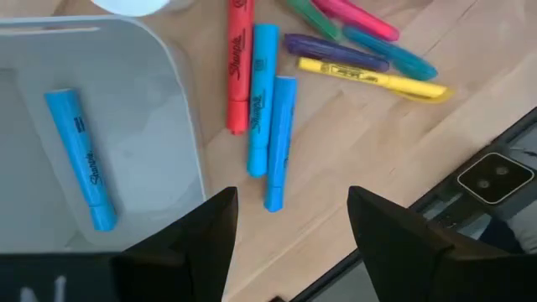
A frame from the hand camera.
What side-to-side motion aligns the claw with the yellow highlighter near column 420, row 91? Give it in mm.
It comes to 115 millimeters right.
By how much should the gripper move forward to bring its tips level with the blue Sharpie near column 286, row 83? Give it in mm.
Approximately 114 millimeters.
Measure how far the blue marker near column 62, row 99 is from the gripper's fingertips. Give it in mm.
185 millimeters.
Give the distance from the end effector fingertips to the red marker near column 237, row 25. Give it in mm.
135 millimeters.
In the picture from the camera on the wrist, what's the up/down difference between the yellow highlighter near column 420, row 91 and the gripper's direction line? Give it in mm.
Estimate: 27 millimeters up.
gripper cam: up or down to line up with the blue Sharpie near column 286, row 83?
Up, in the camera frame.
